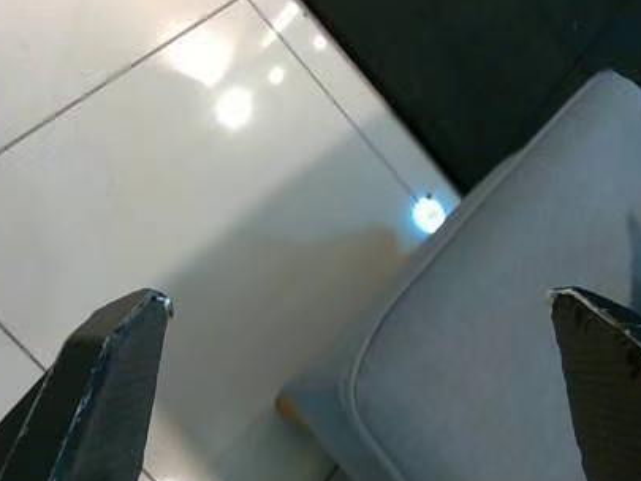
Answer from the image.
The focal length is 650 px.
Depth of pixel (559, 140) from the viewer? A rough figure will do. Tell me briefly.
Its depth is about 69 centimetres.
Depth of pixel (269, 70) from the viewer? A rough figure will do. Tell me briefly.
Its depth is about 99 centimetres.
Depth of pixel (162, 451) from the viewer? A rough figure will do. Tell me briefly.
Its depth is about 77 centimetres.
